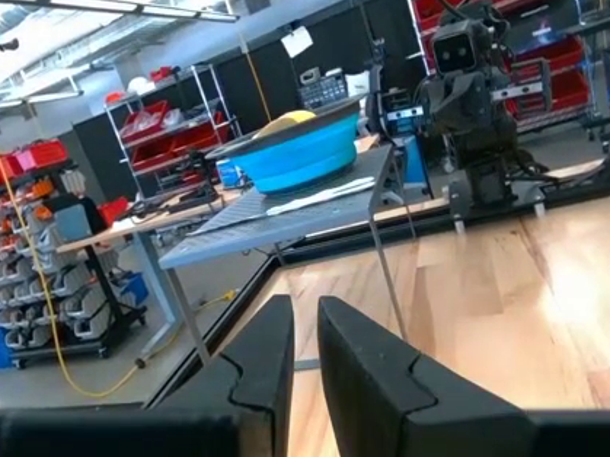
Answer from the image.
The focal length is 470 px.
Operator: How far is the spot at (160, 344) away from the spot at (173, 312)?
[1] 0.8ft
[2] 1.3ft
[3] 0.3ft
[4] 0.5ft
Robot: 1
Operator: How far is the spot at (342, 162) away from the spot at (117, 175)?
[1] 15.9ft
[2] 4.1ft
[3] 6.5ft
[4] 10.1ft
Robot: 1
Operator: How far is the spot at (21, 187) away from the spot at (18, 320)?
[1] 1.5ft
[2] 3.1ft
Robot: 2
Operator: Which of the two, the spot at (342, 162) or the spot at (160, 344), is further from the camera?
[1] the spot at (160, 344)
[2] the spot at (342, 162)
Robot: 1
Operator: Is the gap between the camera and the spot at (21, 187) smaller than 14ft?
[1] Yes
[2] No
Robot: 1
